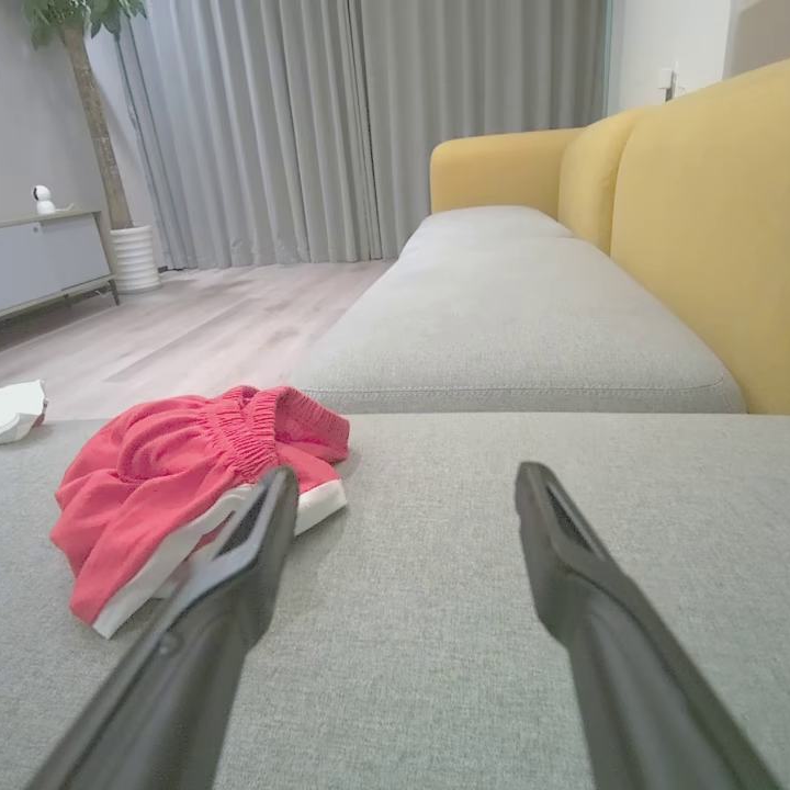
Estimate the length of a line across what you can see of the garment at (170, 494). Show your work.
True size ≈ 16.5 cm
Endpoints: (65, 552), (326, 410)
Apparent size = √((326 - 65)² + (552 - 410)²) = 297 px
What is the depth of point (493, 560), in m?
0.270
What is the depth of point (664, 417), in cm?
43.6
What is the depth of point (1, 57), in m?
2.528
